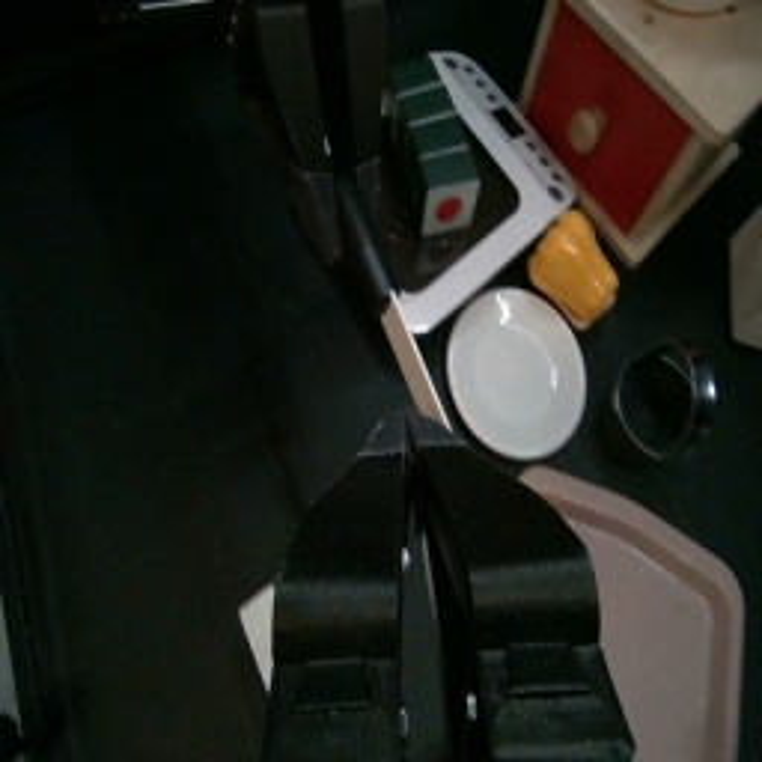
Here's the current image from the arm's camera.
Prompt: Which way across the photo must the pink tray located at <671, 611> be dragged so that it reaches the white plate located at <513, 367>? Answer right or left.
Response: Left

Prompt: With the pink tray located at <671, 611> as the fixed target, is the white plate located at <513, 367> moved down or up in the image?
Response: Down

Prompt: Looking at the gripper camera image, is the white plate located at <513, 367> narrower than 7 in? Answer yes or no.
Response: Yes

